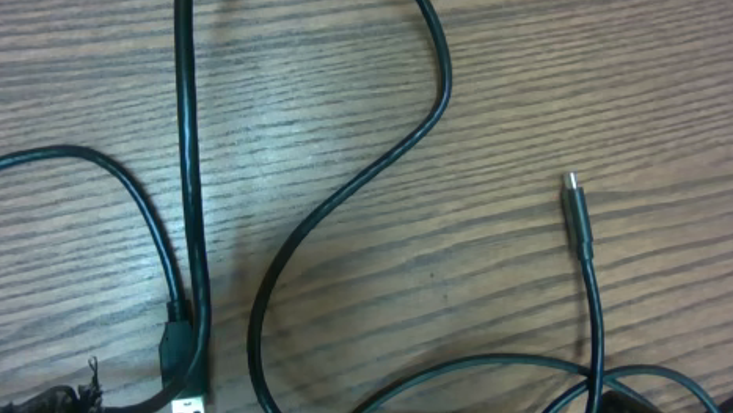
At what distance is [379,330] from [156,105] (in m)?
0.122

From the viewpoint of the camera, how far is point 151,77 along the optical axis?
19.1 cm

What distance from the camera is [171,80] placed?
0.192 metres

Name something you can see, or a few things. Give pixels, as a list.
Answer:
- cables (299, 236)

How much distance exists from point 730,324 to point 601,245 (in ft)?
0.236

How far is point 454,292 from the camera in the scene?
207 mm

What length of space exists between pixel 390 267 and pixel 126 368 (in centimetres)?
10.8

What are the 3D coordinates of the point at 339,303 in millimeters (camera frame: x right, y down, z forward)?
(-11, 38, 199)

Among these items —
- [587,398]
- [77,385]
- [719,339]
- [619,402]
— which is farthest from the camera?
[719,339]

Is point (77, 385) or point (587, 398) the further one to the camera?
point (587, 398)

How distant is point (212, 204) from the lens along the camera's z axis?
0.631 feet

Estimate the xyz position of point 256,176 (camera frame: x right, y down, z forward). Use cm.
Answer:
(-4.2, -1.1, 19.6)

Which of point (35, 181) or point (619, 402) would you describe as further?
point (35, 181)

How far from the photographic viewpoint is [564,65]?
21.9 cm

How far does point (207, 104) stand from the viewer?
0.194m

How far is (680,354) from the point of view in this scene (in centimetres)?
22.4

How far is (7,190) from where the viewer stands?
18.0 centimetres

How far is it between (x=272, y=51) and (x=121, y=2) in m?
0.058
